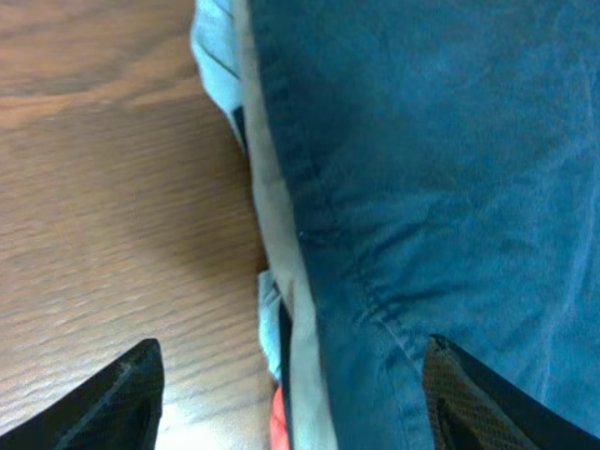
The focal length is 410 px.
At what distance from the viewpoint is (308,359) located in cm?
16.7

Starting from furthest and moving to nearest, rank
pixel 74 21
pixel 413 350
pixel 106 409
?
pixel 74 21 → pixel 413 350 → pixel 106 409

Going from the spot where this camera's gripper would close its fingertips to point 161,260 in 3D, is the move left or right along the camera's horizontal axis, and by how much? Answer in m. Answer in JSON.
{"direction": "left", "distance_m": 0.066}

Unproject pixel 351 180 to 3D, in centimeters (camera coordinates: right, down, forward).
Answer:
(2.2, -1.9, 17.7)

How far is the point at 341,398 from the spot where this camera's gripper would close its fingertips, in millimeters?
73

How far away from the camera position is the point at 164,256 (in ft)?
0.660

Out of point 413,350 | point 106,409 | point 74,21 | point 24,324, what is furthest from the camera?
point 74,21

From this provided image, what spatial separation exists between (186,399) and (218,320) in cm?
4.0

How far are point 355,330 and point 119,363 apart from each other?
0.099 meters

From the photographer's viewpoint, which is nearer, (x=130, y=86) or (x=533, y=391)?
(x=533, y=391)

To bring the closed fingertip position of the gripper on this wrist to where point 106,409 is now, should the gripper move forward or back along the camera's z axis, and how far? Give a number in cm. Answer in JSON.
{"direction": "back", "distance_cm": 2.8}

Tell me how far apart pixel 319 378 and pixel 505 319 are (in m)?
0.083

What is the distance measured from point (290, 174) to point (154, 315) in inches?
3.81

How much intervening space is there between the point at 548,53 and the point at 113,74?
0.233 m

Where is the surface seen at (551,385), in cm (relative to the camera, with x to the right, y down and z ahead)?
(11.4, 7.3, 18.5)

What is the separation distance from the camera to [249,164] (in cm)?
21.8

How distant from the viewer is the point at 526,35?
0.734ft

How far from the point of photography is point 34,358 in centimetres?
18.2

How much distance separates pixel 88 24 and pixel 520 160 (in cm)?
22.9

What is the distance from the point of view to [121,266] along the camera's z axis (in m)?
0.196

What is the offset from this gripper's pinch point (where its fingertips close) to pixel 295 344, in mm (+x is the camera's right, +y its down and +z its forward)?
(1, 15, 73)

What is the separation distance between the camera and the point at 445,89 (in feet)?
0.673

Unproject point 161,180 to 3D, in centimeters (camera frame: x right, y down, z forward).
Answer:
(-7.1, -2.3, 20.5)

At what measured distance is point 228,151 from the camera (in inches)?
8.49

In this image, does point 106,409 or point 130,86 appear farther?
point 130,86

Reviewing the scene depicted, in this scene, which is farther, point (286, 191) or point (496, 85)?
point (496, 85)

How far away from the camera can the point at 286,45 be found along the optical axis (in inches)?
7.78
